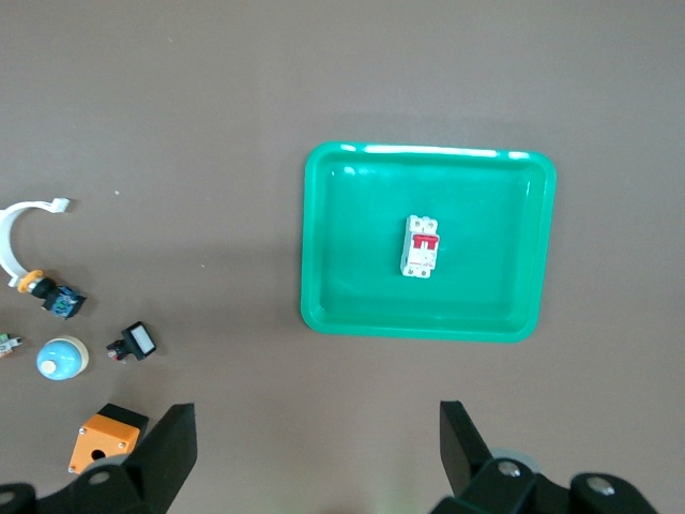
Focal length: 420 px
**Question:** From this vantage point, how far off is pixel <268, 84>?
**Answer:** 55.6 cm

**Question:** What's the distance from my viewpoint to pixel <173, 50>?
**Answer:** 55.1 cm

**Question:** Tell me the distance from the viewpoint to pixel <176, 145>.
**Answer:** 57.3 cm

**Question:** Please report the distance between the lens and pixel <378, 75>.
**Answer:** 55.1 cm

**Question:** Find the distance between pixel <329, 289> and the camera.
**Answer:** 60.5 cm

